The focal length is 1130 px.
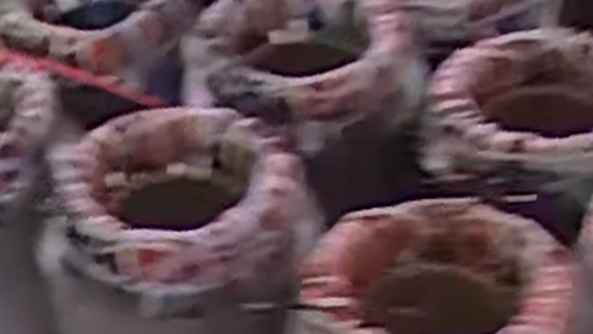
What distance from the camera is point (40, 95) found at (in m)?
0.711

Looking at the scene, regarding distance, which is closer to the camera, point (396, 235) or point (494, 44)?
point (396, 235)

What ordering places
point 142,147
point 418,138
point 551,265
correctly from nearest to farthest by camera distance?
point 551,265 → point 142,147 → point 418,138

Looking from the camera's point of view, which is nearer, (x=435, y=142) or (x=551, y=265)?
(x=551, y=265)

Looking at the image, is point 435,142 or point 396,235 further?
point 435,142

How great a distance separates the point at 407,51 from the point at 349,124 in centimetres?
8.0

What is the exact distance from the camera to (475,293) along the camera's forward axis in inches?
25.46

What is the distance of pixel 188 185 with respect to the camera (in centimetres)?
70.1

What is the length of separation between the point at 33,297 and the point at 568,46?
1.309 ft

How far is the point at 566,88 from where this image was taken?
81.5cm

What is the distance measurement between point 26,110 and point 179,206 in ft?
0.380

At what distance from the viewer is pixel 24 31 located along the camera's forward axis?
79.2 centimetres

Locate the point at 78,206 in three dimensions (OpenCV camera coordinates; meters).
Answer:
(-0.118, 0.021, 0.606)

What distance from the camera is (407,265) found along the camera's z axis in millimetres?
641

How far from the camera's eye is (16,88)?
71.7cm

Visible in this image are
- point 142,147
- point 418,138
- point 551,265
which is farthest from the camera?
point 418,138

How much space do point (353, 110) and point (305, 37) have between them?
0.380 ft

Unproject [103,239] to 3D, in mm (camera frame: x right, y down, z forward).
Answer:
(-102, 38, 594)

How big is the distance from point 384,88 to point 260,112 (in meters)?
0.091

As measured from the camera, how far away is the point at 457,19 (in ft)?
2.805

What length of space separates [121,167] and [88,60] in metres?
0.101

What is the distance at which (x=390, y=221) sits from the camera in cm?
63.2

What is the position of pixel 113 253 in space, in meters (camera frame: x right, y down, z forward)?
(-0.098, 0.046, 0.596)
